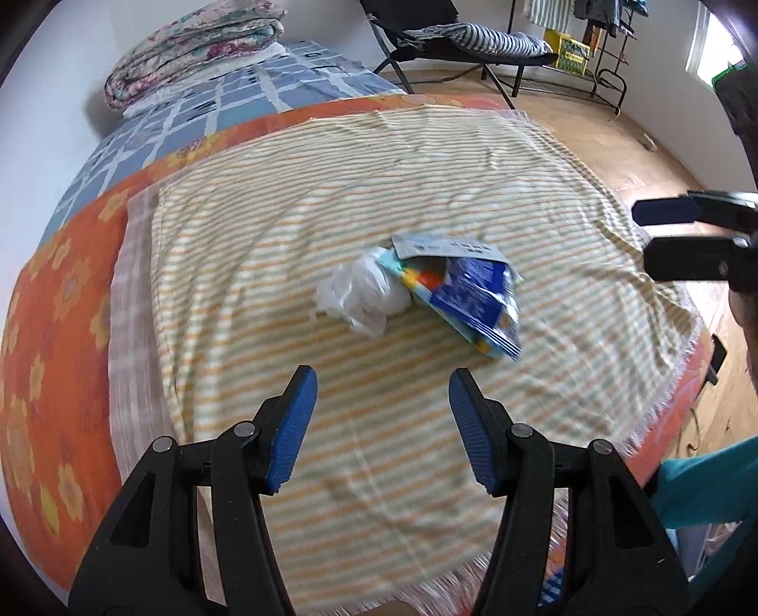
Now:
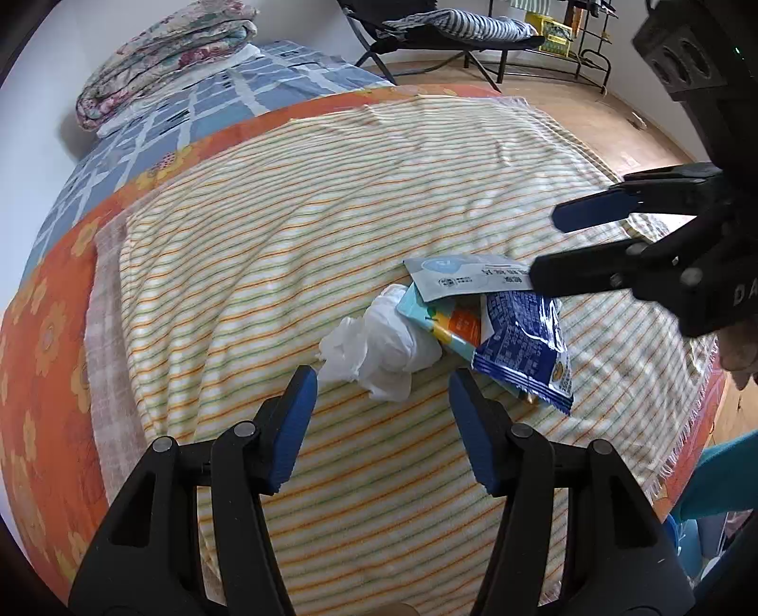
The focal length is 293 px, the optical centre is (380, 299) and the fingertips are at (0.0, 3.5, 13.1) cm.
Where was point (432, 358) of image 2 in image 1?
[402, 303]
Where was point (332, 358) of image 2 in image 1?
[325, 295]
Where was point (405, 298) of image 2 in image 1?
[385, 255]
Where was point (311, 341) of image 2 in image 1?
[310, 288]
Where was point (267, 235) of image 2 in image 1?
[283, 209]
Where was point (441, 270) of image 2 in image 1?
[417, 241]
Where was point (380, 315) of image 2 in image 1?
[363, 263]
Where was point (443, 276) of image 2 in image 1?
[417, 244]
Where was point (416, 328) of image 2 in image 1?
[389, 274]
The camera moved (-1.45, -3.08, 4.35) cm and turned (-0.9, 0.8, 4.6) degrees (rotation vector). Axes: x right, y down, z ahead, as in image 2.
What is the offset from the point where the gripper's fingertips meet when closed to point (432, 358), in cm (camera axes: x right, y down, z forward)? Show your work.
Same point in image 1: (402, 303)
Lens distortion: small
Without the rotation = (402, 303) rotated by (0.9, -0.8, -4.6) degrees = (398, 297)
Shift in y = 297 - 358 = -61 px
Pixels from centre = 297 - 299 = -2 px
Depth = (focal length * move down - pixels from centre * move ahead) / shift = (293 * (-3.08) - (-2) * 4.35) / (-61) = (-902.44 - (-8.7)) / (-61) = -893.74 / (-61) = 14.7 cm
Right of the camera = (x - centre x) * depth / focal length = (432 - 380) * 14.7 / 293 = 2.6 cm
Down from the camera = (y - centre y) * depth / focal length = (358 - 299) * 14.7 / 293 = 3.0 cm
From the fingertips = (right, down, depth) - fingertips = (2.6, 3.0, 14.7) - (0.0, 3.5, 13.1) = (2.6, -0.5, 1.6) cm
If I closed now, would that point be between the fingertips? no
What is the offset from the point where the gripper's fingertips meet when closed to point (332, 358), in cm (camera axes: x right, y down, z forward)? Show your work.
Same point in image 1: (325, 295)
Lens distortion: small
Without the rotation = (325, 295) rotated by (0.9, -0.8, -4.6) degrees = (320, 295)
Shift in y = 295 - 358 = -63 px
Pixels from centre = 295 - 299 = -4 px
Depth = (focal length * move down - pixels from centre * move ahead) / shift = (293 * (-3.08) - (-4) * 4.35) / (-63) = (-902.44 - (-17.4)) / (-63) = -885.04 / (-63) = 14.0 cm
Right of the camera = (x - centre x) * depth / focal length = (332 - 380) * 14.0 / 293 = -2.3 cm
Down from the camera = (y - centre y) * depth / focal length = (358 - 299) * 14.0 / 293 = 2.8 cm
From the fingertips = (right, down, depth) - fingertips = (-2.3, 2.8, 14.0) - (0.0, 3.5, 13.1) = (-2.3, -0.7, 0.9) cm
If I closed now, would that point be between the fingertips? maybe
